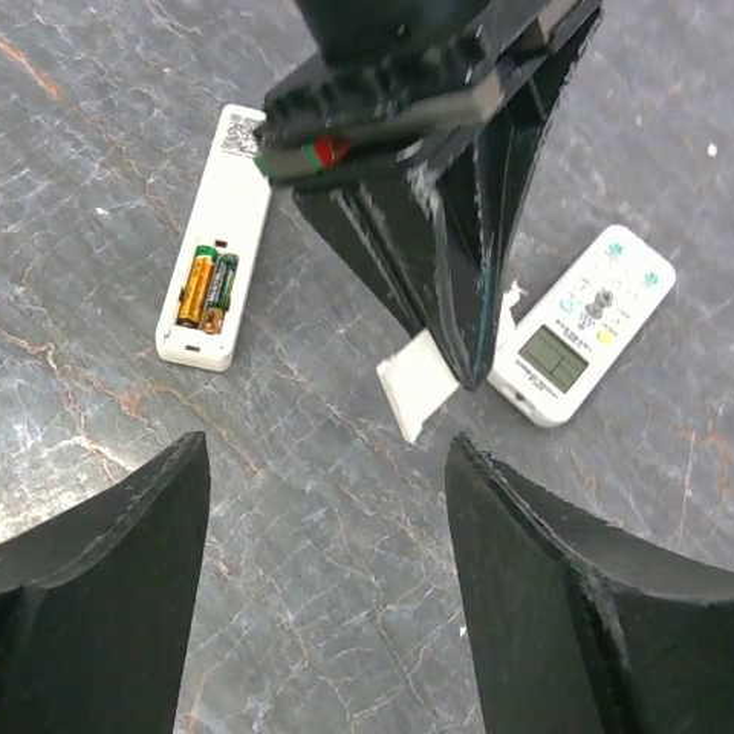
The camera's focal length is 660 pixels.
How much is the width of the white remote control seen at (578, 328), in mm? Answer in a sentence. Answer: A gripper closing on the white remote control seen at (578, 328) needs an opening of about 48 millimeters.
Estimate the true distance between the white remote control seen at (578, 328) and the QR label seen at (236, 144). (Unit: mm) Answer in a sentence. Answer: The straight-line distance between the white remote control seen at (578, 328) and the QR label seen at (236, 144) is 202 millimeters.
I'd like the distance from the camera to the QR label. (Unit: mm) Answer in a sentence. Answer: From the look of it, the QR label is 347 millimeters from the camera.
